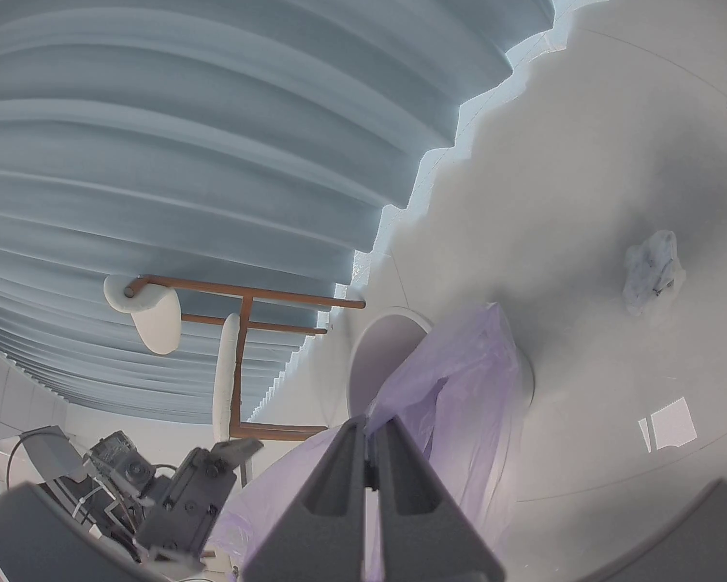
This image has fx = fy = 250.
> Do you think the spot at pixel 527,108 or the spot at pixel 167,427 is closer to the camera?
the spot at pixel 527,108
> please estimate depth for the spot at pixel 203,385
167.6 centimetres
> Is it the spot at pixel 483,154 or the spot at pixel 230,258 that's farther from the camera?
the spot at pixel 230,258
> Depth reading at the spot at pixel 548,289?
34.6 centimetres
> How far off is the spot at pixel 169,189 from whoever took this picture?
50.8 centimetres
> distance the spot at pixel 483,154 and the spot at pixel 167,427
410.4 centimetres
